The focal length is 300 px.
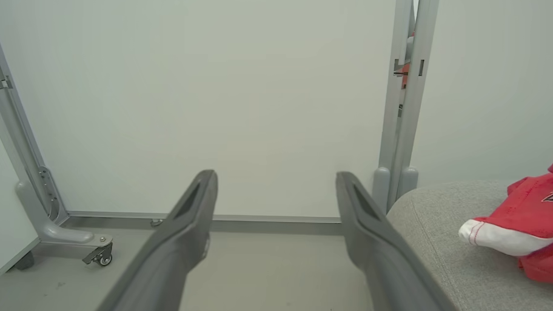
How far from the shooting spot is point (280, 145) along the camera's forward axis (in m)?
0.733

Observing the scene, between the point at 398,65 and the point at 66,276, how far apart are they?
95.8 cm

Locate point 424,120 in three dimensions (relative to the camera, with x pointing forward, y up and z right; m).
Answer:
(0.677, 0.079, 0.333)

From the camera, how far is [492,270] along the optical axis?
0.996ft

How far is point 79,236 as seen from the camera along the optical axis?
0.763 metres

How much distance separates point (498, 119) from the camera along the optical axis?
2.160ft

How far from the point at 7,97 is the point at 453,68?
3.420 ft

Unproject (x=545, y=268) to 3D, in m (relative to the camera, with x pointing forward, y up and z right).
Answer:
(0.258, -0.098, 0.235)

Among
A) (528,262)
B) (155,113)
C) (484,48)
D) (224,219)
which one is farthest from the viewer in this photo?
(224,219)

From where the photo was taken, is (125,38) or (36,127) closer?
(125,38)

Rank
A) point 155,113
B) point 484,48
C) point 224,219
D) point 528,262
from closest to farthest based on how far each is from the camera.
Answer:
point 528,262 → point 484,48 → point 155,113 → point 224,219

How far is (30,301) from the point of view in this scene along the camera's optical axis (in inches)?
26.57

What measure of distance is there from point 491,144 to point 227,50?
632 millimetres

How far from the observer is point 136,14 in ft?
2.060

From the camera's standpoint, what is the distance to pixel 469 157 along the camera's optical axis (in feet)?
2.298

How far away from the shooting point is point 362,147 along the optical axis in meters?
0.720

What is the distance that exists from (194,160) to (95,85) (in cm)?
30.1

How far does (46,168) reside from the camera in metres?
0.813

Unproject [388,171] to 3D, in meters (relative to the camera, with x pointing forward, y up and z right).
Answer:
(0.727, -0.038, 0.270)

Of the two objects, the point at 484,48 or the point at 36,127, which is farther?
the point at 36,127

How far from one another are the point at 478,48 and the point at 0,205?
1111 mm

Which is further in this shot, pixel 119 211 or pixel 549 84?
pixel 119 211

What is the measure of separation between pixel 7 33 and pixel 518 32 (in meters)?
1.118
